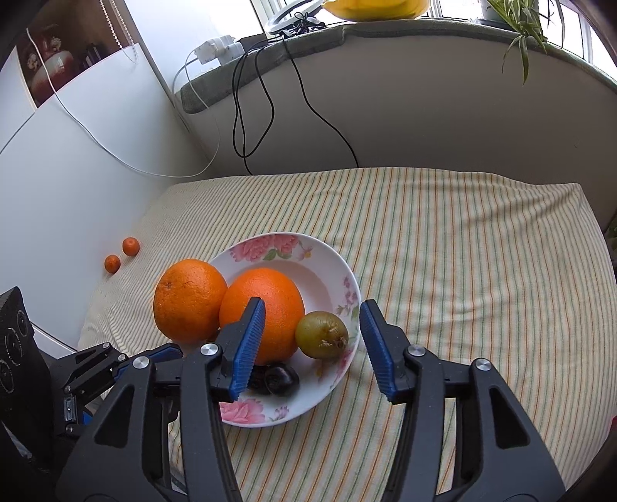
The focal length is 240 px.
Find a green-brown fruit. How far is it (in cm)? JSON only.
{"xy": [322, 335], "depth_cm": 13.6}
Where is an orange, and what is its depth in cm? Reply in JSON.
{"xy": [278, 294], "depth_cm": 15.5}
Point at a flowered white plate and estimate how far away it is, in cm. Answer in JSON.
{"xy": [270, 247], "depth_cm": 23.5}
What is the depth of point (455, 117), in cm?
30.5
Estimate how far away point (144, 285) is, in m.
0.304
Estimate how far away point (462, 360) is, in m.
0.136
